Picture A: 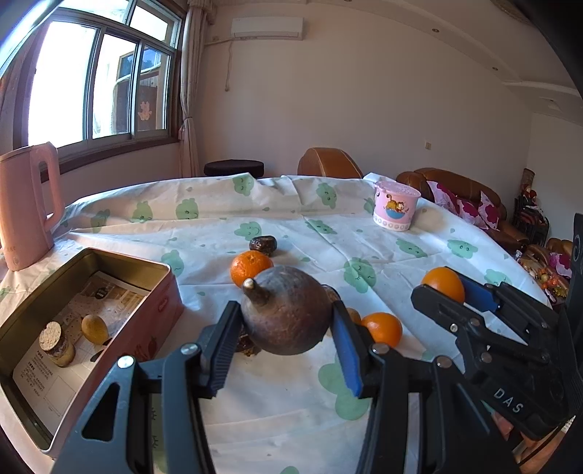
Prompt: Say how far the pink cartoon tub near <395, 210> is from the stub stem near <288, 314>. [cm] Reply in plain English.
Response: Approximately 38.5 cm.

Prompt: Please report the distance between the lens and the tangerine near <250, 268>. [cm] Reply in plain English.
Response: 22.0 cm, roughly.

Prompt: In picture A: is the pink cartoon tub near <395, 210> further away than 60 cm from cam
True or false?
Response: false

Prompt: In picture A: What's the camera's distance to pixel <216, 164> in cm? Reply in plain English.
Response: Roughly 202.2 cm.

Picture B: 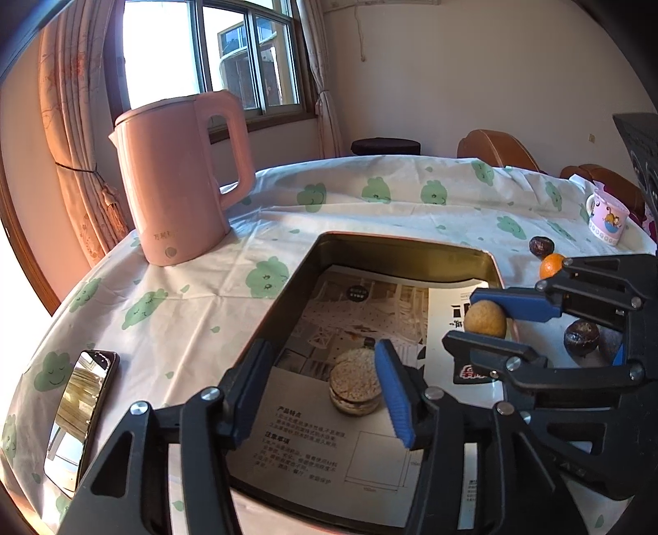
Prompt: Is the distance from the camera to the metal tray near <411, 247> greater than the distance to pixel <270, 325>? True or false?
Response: true

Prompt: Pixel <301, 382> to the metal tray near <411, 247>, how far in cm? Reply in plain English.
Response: Somewhere around 13.7 cm.

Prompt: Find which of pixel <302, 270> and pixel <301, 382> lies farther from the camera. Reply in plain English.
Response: Pixel <302, 270> is further away.

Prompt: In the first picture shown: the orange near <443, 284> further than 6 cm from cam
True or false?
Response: true

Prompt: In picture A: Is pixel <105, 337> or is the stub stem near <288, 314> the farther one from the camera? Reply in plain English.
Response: Pixel <105, 337> lies farther out.

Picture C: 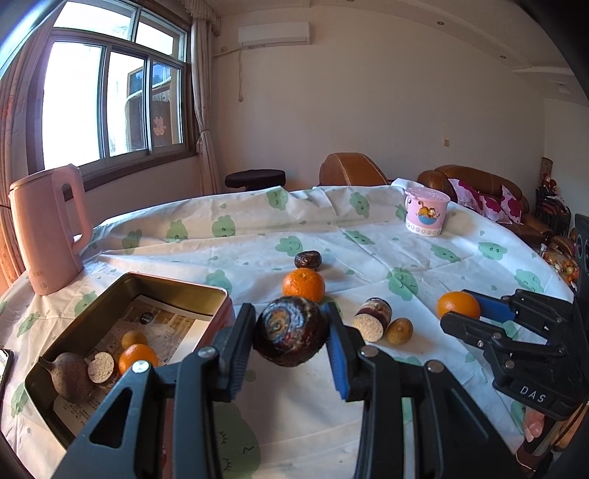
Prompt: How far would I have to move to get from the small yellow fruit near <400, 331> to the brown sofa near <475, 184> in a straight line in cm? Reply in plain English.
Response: ~287.6 cm

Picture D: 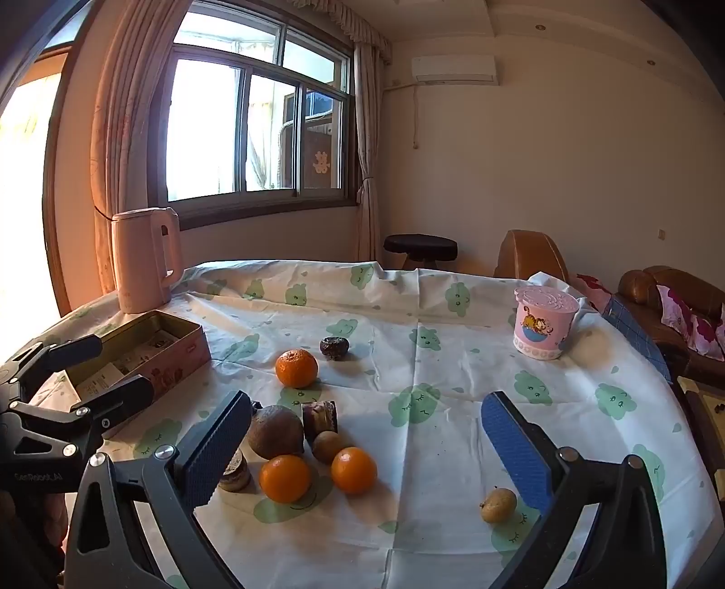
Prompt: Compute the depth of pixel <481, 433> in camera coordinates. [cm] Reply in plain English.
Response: Somewhere near 23.1 cm.

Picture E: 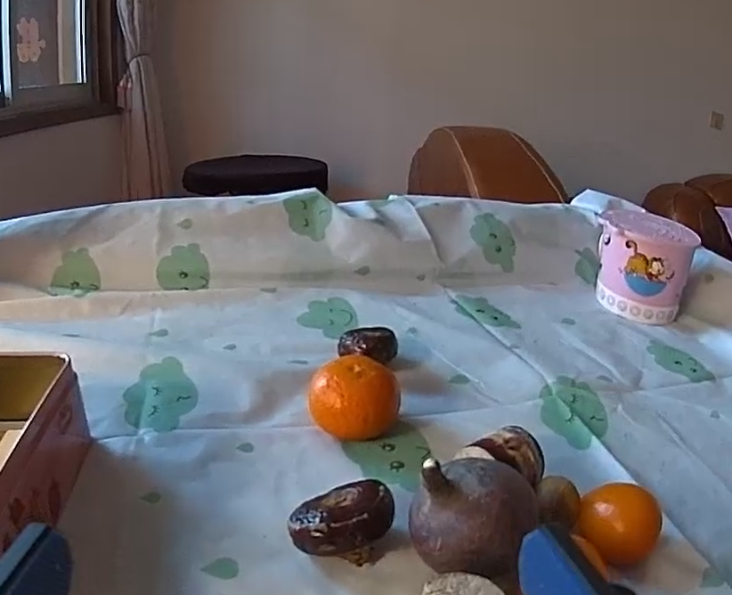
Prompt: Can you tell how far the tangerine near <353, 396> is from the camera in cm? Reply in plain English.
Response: Approximately 25.6 cm.

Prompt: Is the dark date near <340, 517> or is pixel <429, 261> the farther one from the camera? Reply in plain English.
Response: The more distant is pixel <429, 261>.

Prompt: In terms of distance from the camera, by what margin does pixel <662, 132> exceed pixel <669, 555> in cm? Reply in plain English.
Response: Pixel <662, 132> is 220.9 cm farther back.

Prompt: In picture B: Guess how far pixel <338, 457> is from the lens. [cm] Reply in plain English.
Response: About 11.4 cm.

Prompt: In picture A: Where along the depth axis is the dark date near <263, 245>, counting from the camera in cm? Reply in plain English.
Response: That's 28.5 cm.

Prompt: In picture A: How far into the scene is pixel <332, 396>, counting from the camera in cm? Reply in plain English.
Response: Close to 13.3 cm.

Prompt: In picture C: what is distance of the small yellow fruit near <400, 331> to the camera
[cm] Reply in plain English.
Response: It's roughly 17.7 cm from the lens.

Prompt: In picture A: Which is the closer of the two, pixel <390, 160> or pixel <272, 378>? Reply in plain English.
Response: Pixel <272, 378> is in front.

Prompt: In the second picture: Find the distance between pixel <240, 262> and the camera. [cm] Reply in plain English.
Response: Depth: 27.5 cm.

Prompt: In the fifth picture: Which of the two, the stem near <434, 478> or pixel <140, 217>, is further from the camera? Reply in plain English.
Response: It would be pixel <140, 217>.

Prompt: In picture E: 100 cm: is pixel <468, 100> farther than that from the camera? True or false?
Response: true

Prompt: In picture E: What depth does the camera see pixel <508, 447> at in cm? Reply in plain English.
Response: It's about 22.0 cm away.

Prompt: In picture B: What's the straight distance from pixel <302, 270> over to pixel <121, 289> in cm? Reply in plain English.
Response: About 26.1 cm.

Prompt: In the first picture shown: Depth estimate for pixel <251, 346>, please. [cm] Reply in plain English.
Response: 15.8 cm, roughly.

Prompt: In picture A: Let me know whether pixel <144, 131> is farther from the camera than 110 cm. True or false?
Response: true

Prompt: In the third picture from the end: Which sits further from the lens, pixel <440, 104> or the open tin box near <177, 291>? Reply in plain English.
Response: Pixel <440, 104> is farther.

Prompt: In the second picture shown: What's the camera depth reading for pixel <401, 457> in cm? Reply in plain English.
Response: It's about 10.9 cm away.

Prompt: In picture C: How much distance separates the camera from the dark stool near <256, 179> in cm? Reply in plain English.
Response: Its depth is about 196.1 cm.

